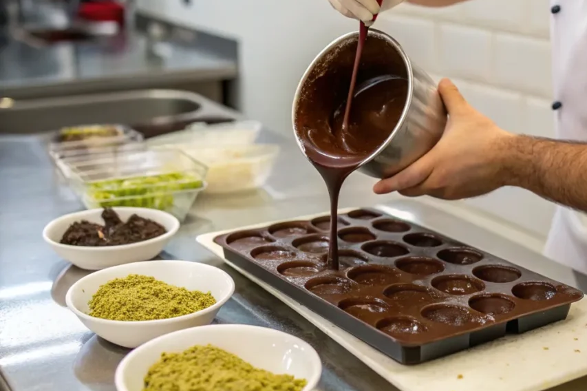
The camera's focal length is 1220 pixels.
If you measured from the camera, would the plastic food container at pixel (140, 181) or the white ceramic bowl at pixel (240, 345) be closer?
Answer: the white ceramic bowl
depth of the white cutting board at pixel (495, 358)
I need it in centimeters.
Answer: 104.3 cm
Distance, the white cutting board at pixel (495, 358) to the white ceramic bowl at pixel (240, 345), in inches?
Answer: 8.6 in
